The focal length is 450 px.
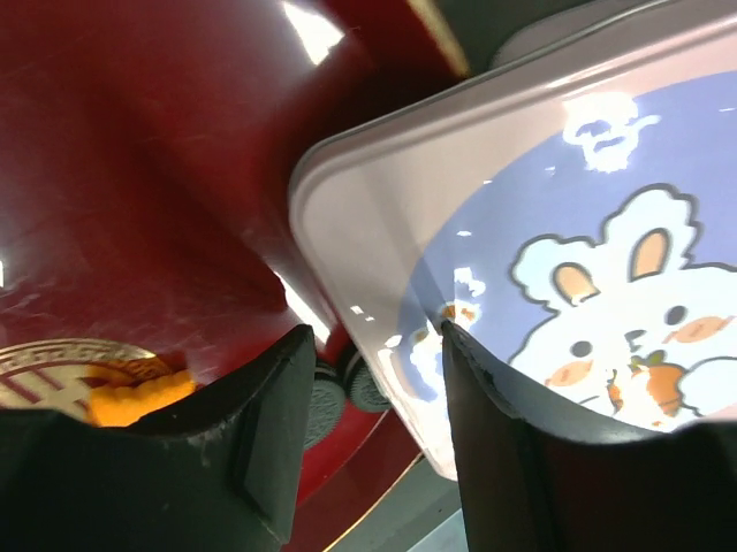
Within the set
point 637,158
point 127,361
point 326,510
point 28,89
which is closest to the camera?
point 28,89

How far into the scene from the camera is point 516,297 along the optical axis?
0.457ft

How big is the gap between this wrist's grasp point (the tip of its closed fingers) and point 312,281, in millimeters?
28

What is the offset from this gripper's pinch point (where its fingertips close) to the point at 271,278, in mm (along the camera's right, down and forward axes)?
(-33, -18, -7)

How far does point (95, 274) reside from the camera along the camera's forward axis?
11.3 centimetres

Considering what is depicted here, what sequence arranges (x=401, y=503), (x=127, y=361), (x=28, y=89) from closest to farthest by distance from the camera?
1. (x=28, y=89)
2. (x=127, y=361)
3. (x=401, y=503)

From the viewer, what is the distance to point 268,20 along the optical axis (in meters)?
0.099

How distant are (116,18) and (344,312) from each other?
0.299ft

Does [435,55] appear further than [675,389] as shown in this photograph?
No

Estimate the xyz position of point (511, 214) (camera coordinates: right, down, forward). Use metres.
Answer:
(0.036, -0.016, 0.119)

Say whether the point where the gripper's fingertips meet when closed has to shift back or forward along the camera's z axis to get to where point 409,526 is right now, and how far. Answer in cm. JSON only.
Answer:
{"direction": "forward", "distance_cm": 18.8}

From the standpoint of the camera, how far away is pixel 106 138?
97mm

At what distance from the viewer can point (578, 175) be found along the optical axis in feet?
0.366

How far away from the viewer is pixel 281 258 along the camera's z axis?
140 mm

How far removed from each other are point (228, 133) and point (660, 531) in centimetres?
11.0

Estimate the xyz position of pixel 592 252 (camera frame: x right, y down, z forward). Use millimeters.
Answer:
(63, -7, 129)

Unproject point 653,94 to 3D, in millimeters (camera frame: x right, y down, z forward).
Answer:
(62, -41, 99)

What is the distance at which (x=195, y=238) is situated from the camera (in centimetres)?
12.1

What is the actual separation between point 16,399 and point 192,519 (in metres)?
0.094

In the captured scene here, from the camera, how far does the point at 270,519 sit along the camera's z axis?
3.64 inches

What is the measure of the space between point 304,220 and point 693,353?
0.492 ft

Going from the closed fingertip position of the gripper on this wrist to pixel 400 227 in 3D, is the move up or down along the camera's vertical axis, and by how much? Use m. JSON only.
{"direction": "up", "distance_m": 0.032}

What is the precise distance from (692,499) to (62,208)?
0.396ft

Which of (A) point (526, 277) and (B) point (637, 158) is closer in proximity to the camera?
(B) point (637, 158)

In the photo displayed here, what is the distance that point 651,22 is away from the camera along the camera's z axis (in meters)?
0.095

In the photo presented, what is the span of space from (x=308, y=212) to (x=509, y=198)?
0.170ft
